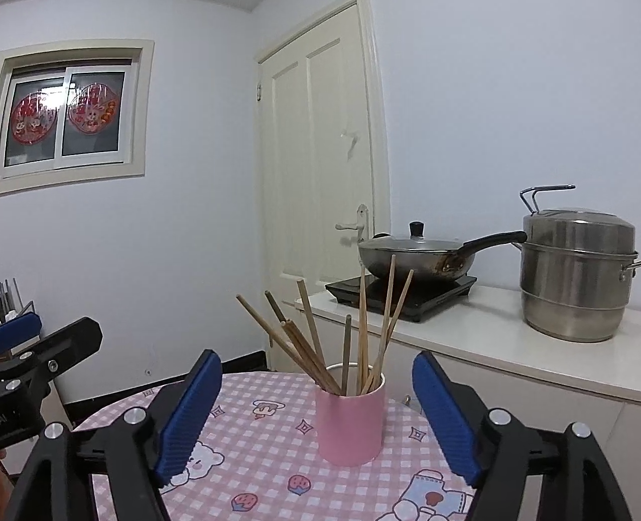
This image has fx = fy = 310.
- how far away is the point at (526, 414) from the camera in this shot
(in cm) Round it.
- approx. 38 cm
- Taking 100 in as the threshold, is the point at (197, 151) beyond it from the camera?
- no
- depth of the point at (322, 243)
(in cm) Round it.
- approx. 146 cm
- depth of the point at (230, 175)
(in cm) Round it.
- approx. 177 cm
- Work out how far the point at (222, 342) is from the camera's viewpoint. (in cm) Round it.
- approx. 182 cm
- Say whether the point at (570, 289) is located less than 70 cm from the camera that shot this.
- yes
